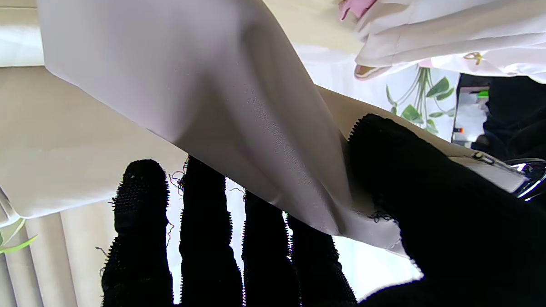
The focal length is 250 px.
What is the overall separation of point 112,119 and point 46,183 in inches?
5.15

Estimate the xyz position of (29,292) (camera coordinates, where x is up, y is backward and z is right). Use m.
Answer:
(-0.201, -0.341, -0.350)

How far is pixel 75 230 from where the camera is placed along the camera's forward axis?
0.37 meters

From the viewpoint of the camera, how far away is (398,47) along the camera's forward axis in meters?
0.30

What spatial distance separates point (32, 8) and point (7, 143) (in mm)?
191

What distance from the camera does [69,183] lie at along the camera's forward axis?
36.6cm

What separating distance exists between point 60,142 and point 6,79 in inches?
4.27

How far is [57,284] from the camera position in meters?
0.36

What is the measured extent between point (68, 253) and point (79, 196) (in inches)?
3.49

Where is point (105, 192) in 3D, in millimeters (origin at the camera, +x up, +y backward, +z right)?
(-63, -390, -270)

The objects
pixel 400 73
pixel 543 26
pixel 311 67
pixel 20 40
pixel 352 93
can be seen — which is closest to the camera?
pixel 543 26

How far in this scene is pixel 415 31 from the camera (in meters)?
0.29

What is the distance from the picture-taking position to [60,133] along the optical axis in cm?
36.2

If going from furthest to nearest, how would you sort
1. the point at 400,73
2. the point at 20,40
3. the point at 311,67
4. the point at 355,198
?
the point at 400,73 > the point at 311,67 > the point at 20,40 > the point at 355,198

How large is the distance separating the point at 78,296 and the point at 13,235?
13.2 cm

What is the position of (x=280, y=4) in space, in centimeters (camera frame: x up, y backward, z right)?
(21.4, -35.5, 1.0)

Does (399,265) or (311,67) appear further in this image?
(399,265)

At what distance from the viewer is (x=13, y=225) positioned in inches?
13.08

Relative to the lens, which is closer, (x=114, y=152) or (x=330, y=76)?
(x=114, y=152)

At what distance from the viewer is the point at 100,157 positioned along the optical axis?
389mm

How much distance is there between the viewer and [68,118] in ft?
1.21

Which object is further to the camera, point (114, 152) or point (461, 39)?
point (114, 152)

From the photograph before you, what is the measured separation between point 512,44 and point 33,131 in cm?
60.3
